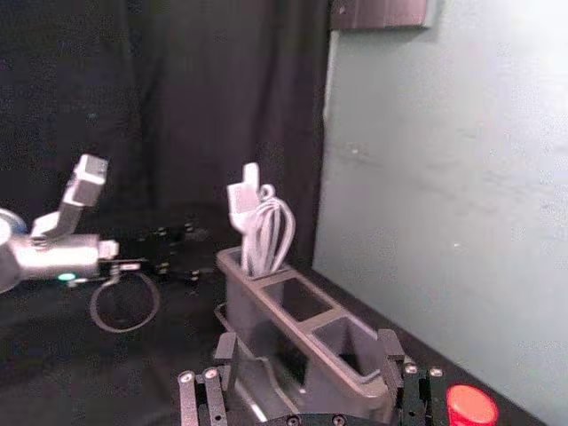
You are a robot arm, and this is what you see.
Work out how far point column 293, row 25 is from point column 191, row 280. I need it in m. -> roughly 0.703 metres
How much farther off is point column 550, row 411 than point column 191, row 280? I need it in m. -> roughly 0.206 metres
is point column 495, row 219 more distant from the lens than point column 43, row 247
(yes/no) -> yes
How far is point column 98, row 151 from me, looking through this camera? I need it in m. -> roughly 0.784 metres
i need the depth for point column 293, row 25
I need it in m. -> roughly 0.870 metres
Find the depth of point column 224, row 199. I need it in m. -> roughly 1.015 metres
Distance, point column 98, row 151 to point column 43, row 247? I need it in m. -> roughly 0.424 metres
